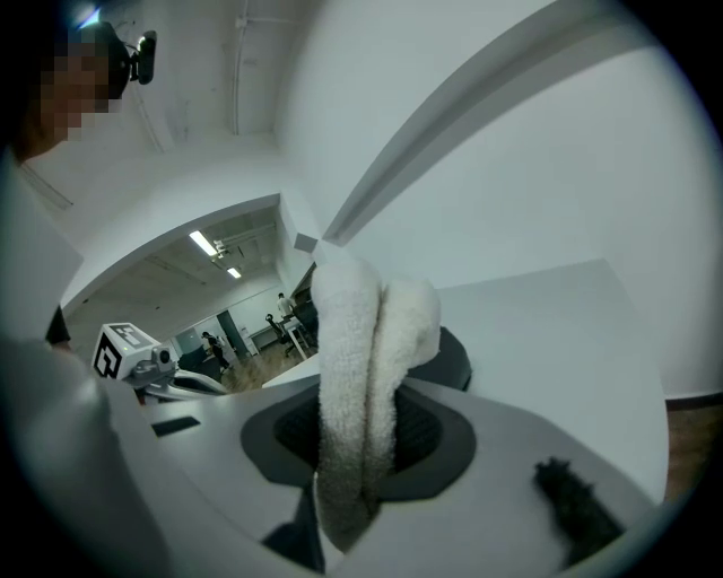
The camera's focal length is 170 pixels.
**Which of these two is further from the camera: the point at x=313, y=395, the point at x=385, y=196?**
the point at x=385, y=196

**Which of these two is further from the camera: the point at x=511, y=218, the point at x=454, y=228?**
the point at x=454, y=228

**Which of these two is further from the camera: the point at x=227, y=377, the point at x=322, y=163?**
the point at x=227, y=377

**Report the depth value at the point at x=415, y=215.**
83.2 centimetres

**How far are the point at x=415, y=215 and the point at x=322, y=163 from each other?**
77.7 centimetres

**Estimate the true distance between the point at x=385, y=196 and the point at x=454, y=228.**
46.0 centimetres

